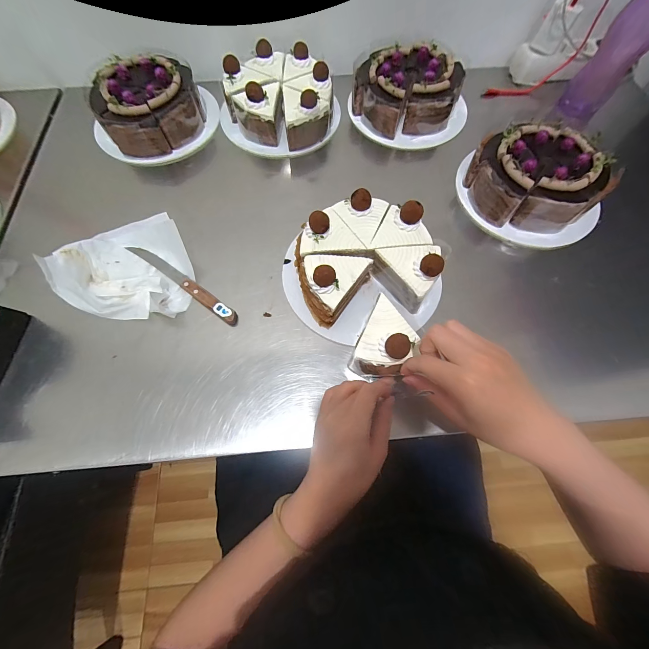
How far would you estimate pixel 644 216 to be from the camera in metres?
0.549

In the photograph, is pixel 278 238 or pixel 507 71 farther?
pixel 507 71

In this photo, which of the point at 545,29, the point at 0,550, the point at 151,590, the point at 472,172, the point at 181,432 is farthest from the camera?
the point at 151,590

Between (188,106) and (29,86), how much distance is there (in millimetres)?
359

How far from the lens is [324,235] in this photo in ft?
1.138

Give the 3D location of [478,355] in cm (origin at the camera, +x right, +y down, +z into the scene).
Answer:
(12.6, 2.6, 23.3)

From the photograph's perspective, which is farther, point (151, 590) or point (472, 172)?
point (151, 590)

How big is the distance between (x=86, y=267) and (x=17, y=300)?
9.6cm

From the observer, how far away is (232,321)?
364 millimetres

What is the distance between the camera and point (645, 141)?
51.8cm

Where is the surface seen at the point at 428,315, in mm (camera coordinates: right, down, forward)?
(136, -12, 372)

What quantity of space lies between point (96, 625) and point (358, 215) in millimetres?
1196

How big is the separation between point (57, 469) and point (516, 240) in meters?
0.631

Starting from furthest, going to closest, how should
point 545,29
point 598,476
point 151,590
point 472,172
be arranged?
point 151,590 > point 545,29 > point 472,172 > point 598,476

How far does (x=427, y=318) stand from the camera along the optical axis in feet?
1.221

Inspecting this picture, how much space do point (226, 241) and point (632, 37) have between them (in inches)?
25.55

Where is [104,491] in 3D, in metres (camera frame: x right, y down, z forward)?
(-0.599, 0.455, 0.778)

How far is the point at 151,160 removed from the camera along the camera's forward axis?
18.13 inches

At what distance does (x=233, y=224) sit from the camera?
0.451 m

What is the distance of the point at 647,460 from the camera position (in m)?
0.988

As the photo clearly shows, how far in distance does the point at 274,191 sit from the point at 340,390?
369mm

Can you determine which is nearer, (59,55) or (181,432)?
(181,432)

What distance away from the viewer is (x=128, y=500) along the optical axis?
0.885m
